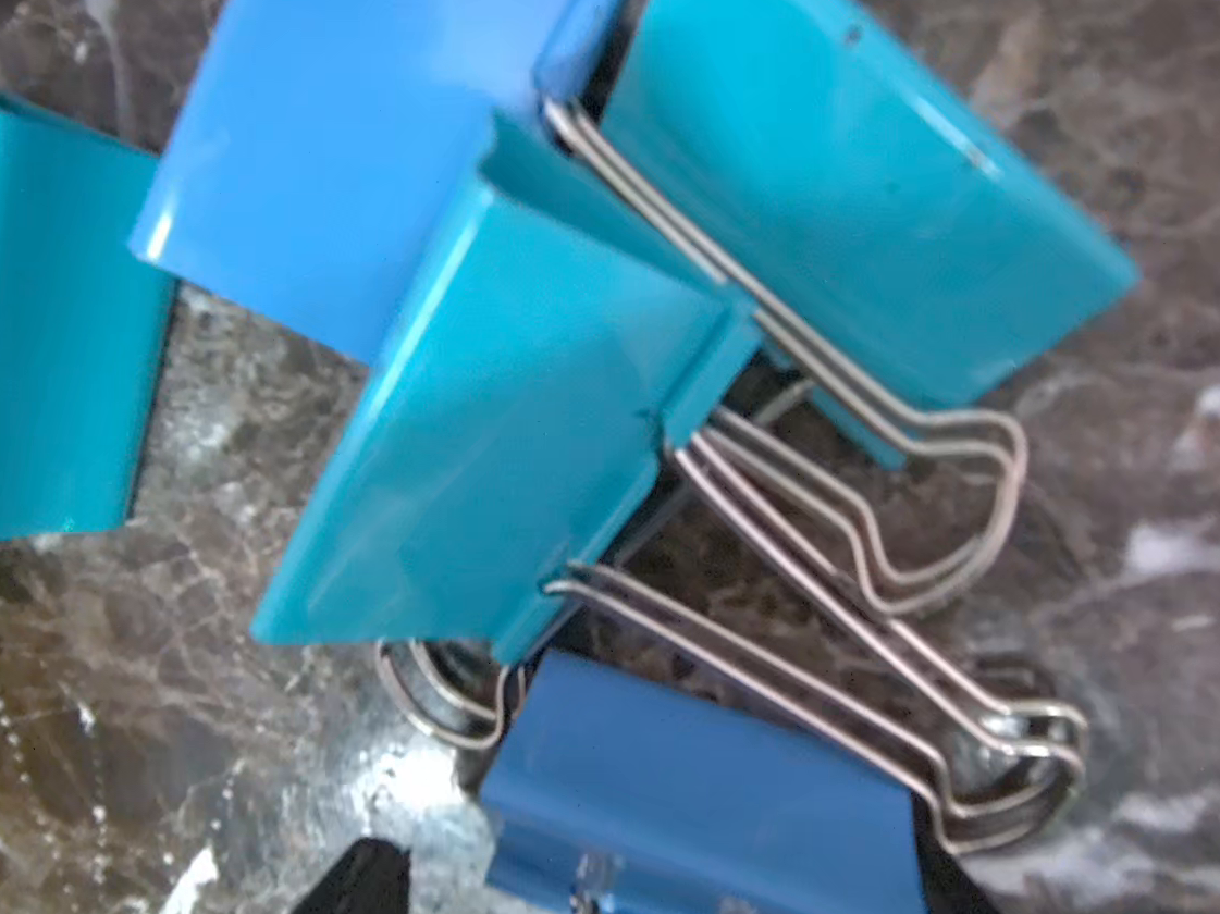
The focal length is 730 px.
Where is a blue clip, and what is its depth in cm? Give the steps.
Pixel: (25, 410)
Endpoints: (8, 538), (72, 122)
Apparent span = sqrt((72 - 8)^2 + (538 - 122)^2) = 421 px
True span ≈ 5.0 cm
Depth = focal length * true span / apparent span = 730 * 5.0 / 421 = 8.7 cm
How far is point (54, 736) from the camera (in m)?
0.12
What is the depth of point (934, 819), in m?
0.10
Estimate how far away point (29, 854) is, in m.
0.12
